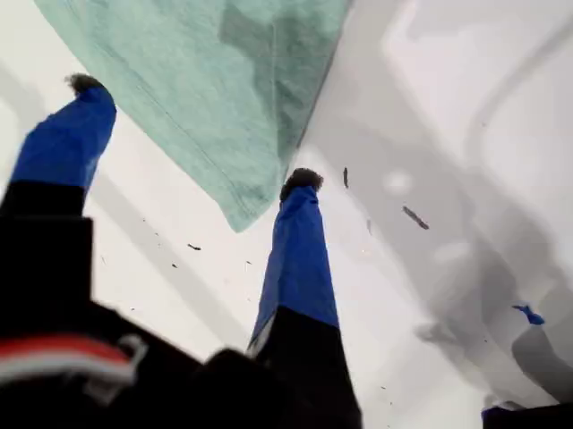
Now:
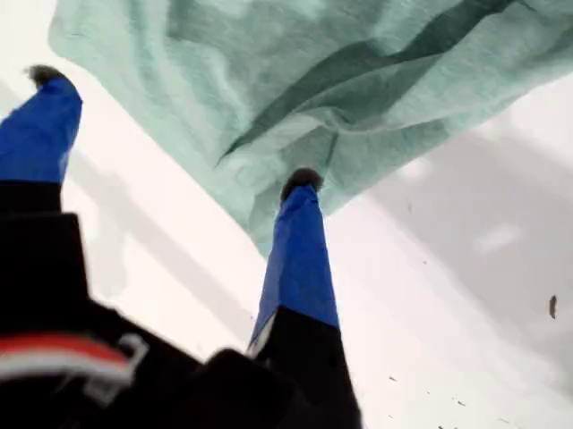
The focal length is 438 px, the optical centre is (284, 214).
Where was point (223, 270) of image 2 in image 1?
[127, 162]
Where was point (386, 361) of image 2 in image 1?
[263, 245]
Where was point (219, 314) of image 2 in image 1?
[126, 211]
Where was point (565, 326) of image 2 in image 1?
[389, 191]
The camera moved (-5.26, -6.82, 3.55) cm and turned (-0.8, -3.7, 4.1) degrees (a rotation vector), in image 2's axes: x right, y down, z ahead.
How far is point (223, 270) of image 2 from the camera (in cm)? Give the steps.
In image 1: (127, 162)
Lens distortion: small
Corrected for the turn = (127, 162) rotated by (0.8, 3.7, -4.1) degrees = (155, 167)
Shift in y = 167 - 270 = -103 px
Pixels from centre = 167 - 214 = -47 px
Depth = (focal length · move down - pixels from centre · move ahead) / shift = (438 · (-6.82) - (-47) · 3.55) / (-103) = (-2987.16 - (-166.85)) / (-103) = -2820.31 / (-103) = 27.4 cm
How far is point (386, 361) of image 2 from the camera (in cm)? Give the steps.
In image 1: (263, 245)
Lens distortion: small
Corrected for the turn = (263, 245) rotated by (0.8, 3.7, -4.1) degrees = (293, 239)
Shift in y = 239 - 361 = -122 px
Pixels from centre = 239 - 214 = 25 px
Depth = (focal length · move down - pixels from centre · move ahead) / shift = (438 · (-6.82) - 25 · 3.55) / (-122) = (-2987.16 - 88.75) / (-122) = -3075.91 / (-122) = 25.2 cm
